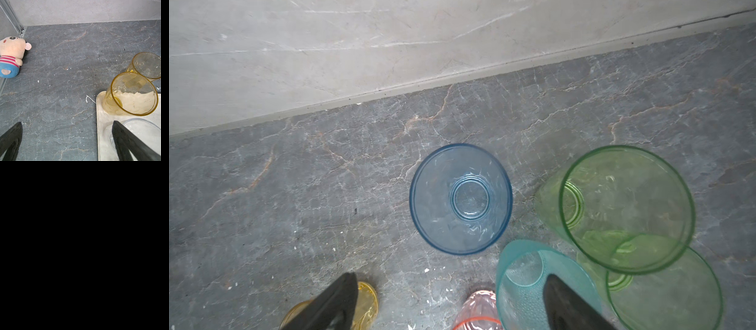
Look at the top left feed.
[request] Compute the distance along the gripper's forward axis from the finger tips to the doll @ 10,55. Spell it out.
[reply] Thirty centimetres.
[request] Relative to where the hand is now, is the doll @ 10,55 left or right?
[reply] Left.
